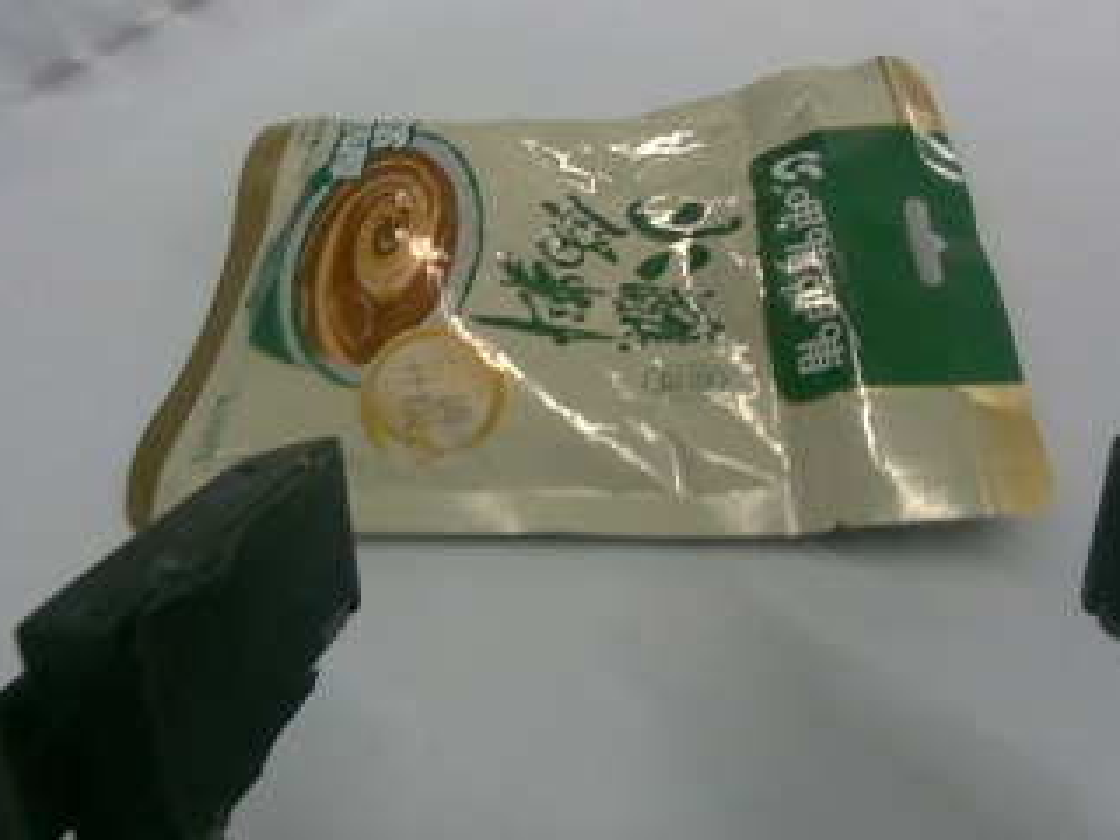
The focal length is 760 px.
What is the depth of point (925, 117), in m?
0.179
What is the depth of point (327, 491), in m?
0.082
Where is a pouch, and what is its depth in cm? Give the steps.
Pixel: (614, 316)
Endpoints: (195, 351), (997, 282)
Apparent size = √((997 - 195)² + (351 - 282)²) = 805 px
Physical size ≈ 17.3 cm
Distance from the camera = focal length · physical size / apparent size = 760 · 17.3 / 805 = 16.3 cm
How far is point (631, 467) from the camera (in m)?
0.151
